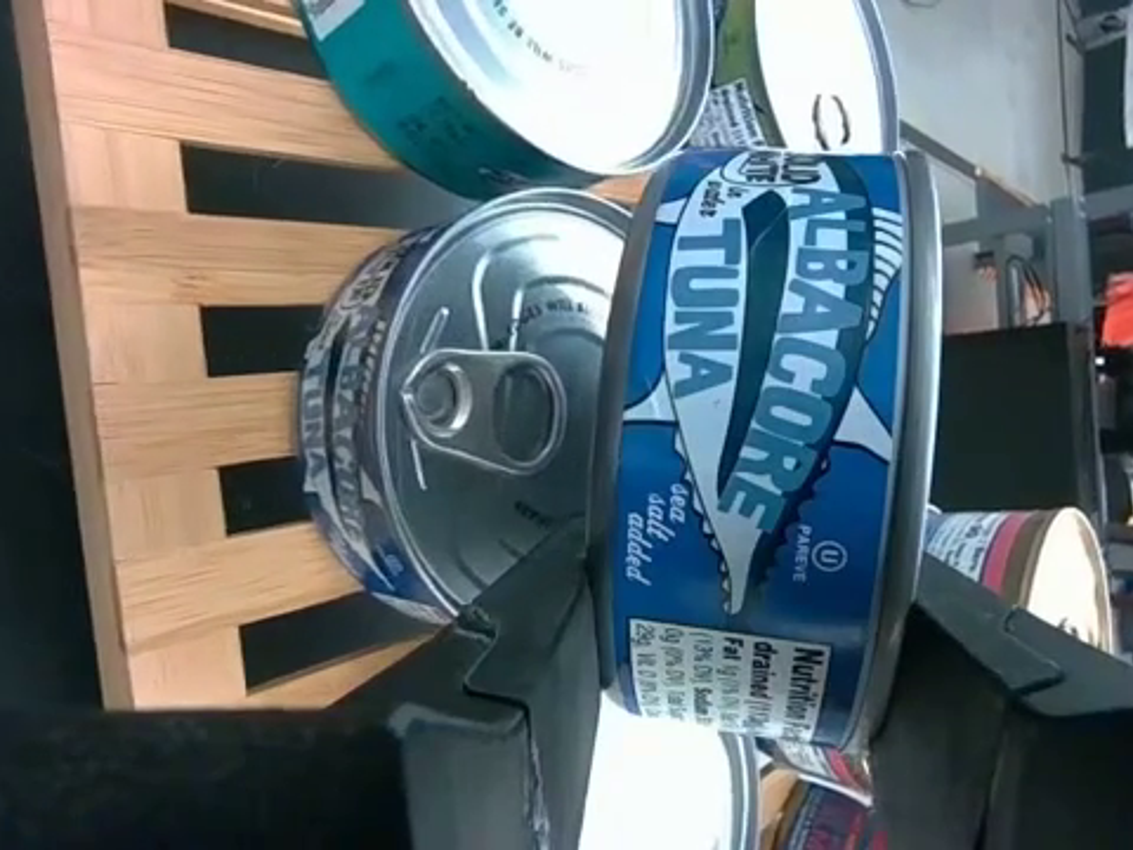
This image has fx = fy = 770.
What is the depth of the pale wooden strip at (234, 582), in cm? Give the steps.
Physical size ≈ 1.4 cm
Edges: (224, 538), (244, 621)
Size in the image = √((244 − 224)² + (621 − 538)²) = 85 px
Depth = focal length × physical size / size in the image = 770 × 1.4 / 85 = 12.7 cm
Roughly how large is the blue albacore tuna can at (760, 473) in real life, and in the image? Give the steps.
Physical size ≈ 6.9 cm
Edges: (736, 730), (792, 154)
Size in the image = √((792 − 736)² + (730 − 154)²) = 579 px
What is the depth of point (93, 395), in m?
0.12
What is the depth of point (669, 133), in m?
0.17
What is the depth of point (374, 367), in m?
0.12
